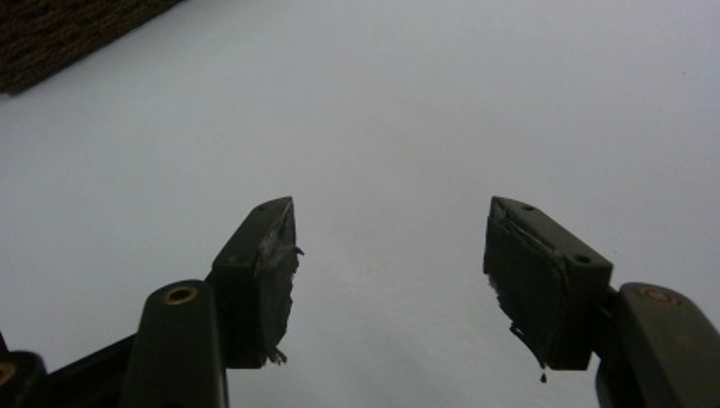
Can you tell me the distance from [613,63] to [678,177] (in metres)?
0.093

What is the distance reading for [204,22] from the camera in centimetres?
30.2

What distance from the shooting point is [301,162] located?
0.773ft

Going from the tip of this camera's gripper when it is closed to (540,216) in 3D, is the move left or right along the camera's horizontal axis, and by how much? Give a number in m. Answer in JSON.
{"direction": "right", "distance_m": 0.035}

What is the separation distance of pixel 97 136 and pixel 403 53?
0.739 feet

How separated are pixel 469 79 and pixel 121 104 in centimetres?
25.1

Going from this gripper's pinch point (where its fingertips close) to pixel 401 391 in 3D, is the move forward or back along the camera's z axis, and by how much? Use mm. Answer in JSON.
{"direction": "forward", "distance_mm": 60}

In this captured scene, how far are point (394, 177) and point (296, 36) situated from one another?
150mm

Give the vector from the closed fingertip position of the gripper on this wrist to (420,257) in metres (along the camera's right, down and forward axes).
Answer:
(0.025, 0.021, 0.090)

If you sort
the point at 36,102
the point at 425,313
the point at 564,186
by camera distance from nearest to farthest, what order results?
1. the point at 425,313
2. the point at 564,186
3. the point at 36,102

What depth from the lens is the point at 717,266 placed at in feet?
0.617

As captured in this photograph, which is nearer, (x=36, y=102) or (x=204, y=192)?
(x=204, y=192)

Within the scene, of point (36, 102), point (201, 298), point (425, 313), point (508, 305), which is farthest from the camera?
point (36, 102)

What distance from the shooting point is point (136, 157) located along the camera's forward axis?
245 millimetres

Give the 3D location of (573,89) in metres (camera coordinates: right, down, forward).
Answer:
(0.144, -0.078, 0.246)

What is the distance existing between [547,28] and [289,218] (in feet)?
0.902

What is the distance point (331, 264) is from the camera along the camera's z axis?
0.204m

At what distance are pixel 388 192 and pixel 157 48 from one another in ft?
0.735

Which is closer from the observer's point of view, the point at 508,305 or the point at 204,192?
the point at 508,305

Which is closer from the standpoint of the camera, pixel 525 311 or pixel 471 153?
pixel 525 311

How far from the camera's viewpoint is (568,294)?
71 millimetres

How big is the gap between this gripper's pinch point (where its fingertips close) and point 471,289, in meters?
0.100

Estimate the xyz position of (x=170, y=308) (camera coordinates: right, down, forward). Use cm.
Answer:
(-3.3, 1.8, 6.5)

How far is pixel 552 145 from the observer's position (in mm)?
228

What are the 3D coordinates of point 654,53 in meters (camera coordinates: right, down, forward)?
(0.207, -0.106, 0.255)

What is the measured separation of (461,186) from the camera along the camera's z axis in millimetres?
220

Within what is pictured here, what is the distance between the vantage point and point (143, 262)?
0.211m
